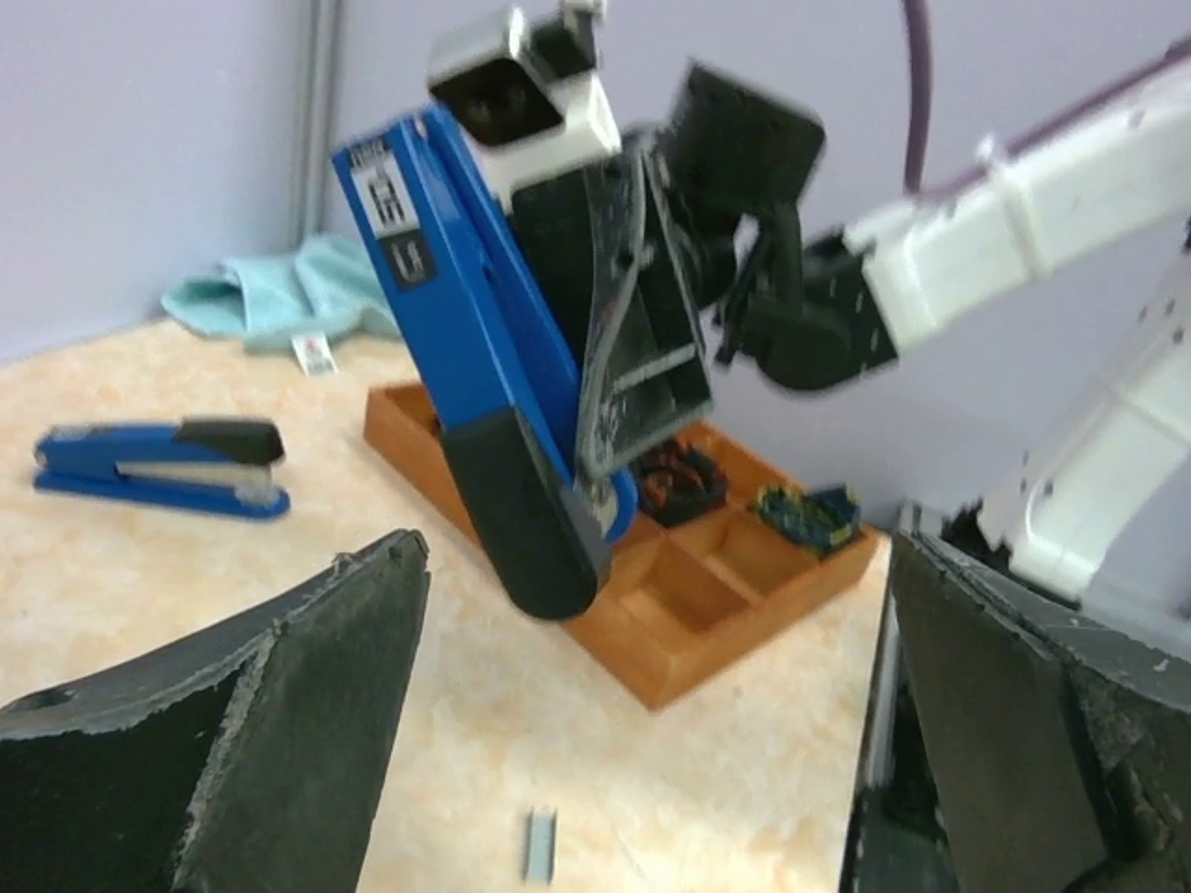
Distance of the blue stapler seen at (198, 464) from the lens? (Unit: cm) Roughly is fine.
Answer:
Maybe 53 centimetres.
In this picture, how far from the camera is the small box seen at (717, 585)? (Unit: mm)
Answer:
The camera is 555 millimetres from the small box seen at (717, 585).
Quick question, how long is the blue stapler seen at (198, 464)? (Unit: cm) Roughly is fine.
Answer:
close to 14 centimetres
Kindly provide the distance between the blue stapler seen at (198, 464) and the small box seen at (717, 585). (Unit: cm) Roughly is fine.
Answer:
It's about 36 centimetres.
